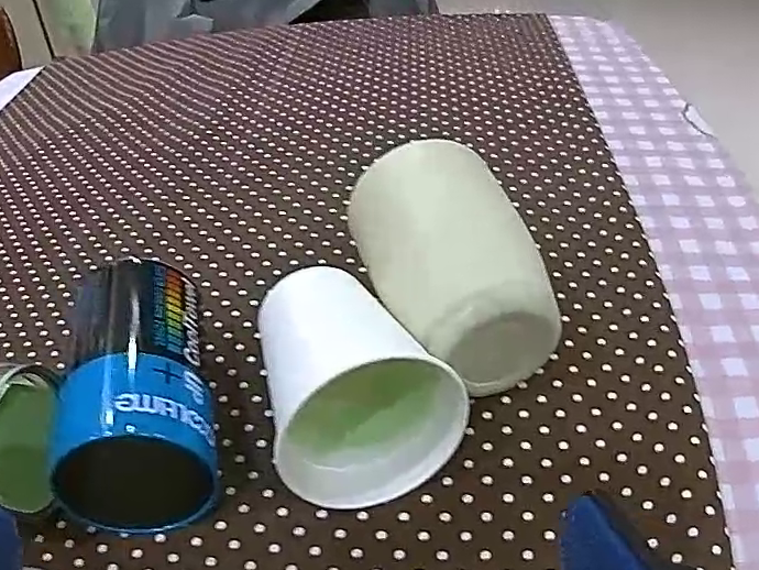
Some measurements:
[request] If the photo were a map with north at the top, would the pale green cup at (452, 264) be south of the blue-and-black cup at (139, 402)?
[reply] No
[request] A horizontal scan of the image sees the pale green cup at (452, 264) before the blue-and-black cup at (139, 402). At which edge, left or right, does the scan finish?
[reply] Left
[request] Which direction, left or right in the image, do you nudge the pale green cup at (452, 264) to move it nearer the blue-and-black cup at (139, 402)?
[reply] Left
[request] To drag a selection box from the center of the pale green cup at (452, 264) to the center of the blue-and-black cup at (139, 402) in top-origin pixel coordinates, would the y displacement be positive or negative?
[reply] Positive
